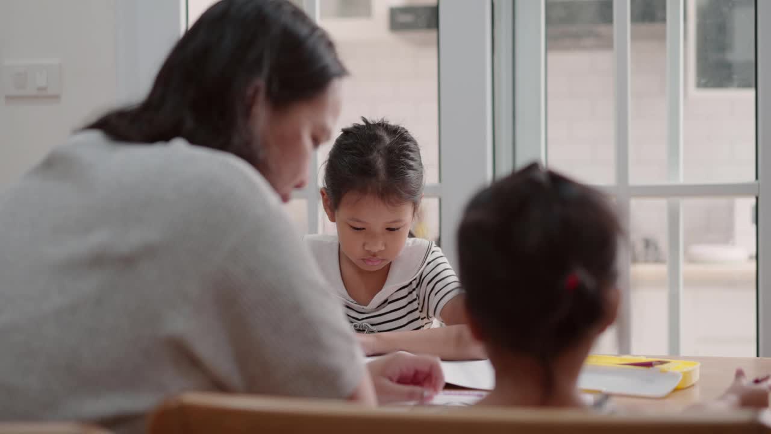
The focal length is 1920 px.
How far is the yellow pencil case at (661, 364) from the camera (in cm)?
261.1
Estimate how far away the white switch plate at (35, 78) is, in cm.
332.6
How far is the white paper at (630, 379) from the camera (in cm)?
255.5
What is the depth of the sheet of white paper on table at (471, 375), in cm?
259.4
